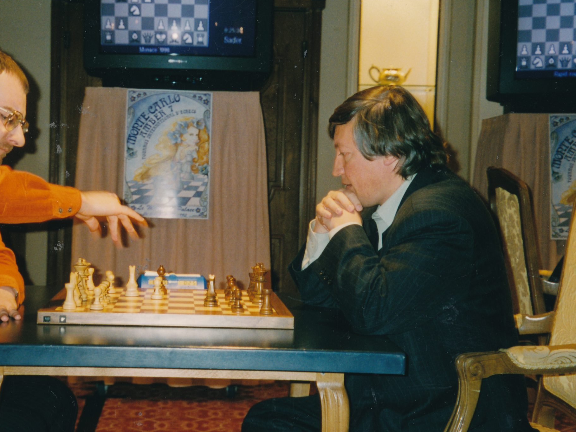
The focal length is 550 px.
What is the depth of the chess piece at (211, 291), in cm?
152.6
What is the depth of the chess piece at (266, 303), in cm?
141.2
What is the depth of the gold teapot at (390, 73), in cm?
377.9
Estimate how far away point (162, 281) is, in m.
1.641
